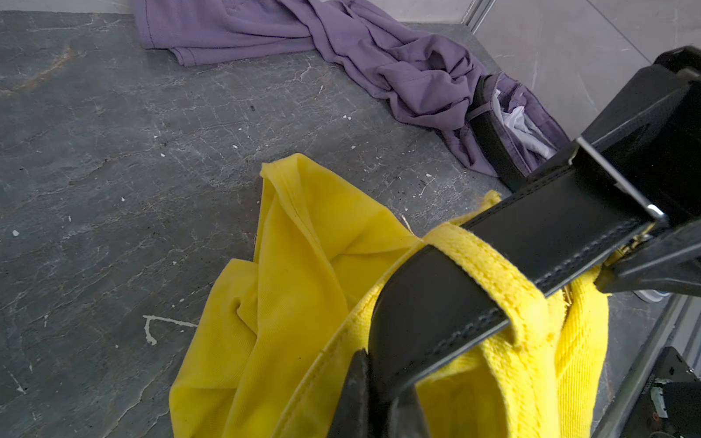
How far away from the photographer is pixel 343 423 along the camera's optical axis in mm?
67

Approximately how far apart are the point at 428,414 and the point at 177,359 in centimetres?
24.4

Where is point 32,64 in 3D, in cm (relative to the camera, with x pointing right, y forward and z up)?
(-33.4, 33.8, 15.4)

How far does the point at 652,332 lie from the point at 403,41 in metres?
0.605

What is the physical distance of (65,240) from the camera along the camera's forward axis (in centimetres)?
28.0

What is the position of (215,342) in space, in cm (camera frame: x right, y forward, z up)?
(-10.3, 24.4, -8.8)

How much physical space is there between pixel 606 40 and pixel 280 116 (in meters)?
0.656

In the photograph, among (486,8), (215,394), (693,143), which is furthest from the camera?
(486,8)

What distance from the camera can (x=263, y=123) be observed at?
387 mm

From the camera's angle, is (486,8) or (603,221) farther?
(486,8)

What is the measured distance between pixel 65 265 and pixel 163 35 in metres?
0.264

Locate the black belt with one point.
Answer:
(550, 228)

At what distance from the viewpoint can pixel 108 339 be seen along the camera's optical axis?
0.849 feet

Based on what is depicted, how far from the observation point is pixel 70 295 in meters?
0.265

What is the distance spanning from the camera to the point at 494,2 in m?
0.661

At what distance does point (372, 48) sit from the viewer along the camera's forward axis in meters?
0.488

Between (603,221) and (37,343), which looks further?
(37,343)

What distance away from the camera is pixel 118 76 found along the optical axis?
14.15 inches
